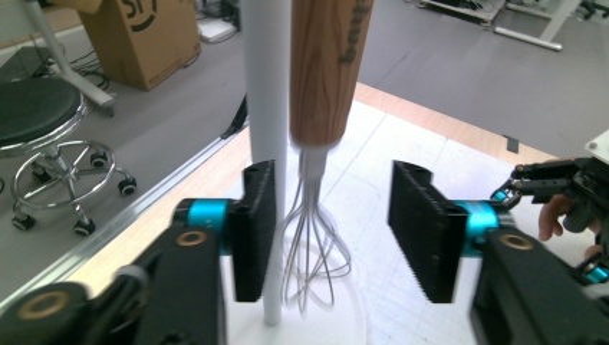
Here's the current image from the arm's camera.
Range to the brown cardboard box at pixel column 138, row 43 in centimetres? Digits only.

151.3

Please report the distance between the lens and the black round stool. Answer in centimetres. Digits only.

87.3

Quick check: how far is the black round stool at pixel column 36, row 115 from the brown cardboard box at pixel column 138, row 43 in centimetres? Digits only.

79.5

